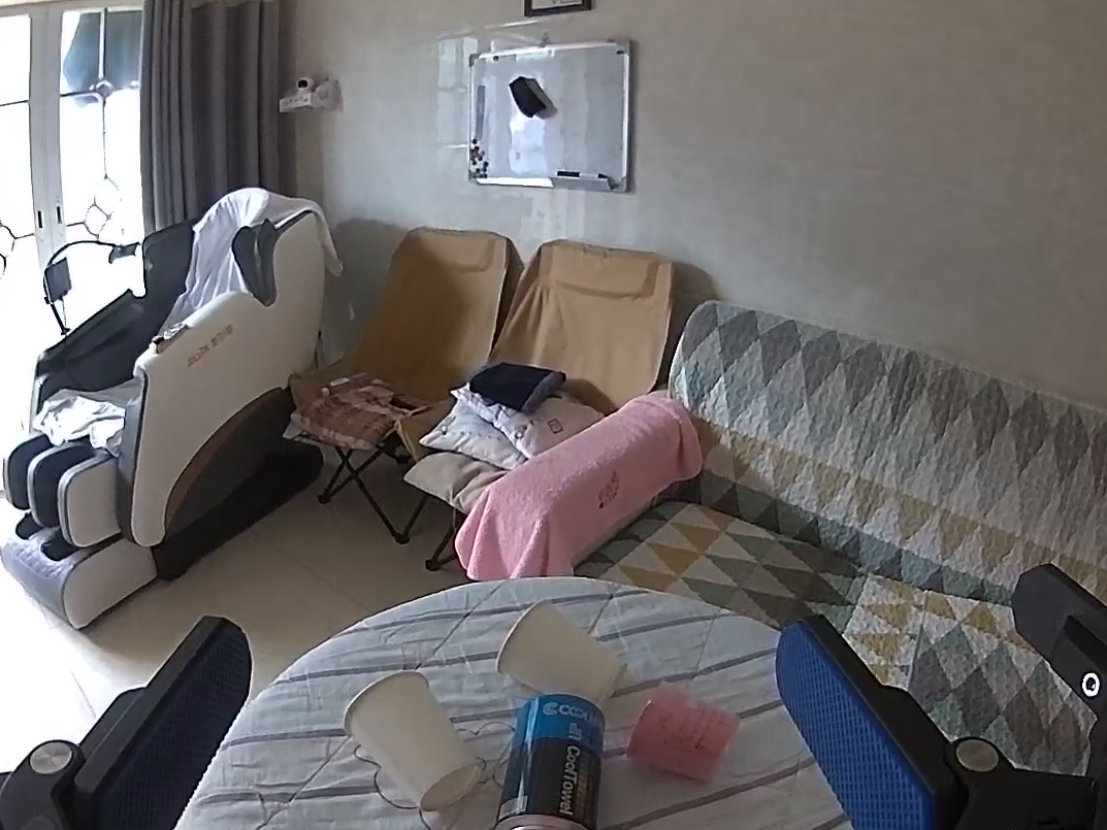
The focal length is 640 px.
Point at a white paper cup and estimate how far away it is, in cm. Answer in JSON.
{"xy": [394, 720], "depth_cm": 40.6}
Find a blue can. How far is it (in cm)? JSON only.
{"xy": [554, 770], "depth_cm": 36.8}
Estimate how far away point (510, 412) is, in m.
1.587
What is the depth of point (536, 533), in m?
1.079
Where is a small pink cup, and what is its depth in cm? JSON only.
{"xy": [680, 733], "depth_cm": 40.1}
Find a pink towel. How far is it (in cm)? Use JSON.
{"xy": [572, 496], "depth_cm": 114.5}
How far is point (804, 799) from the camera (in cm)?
38.2
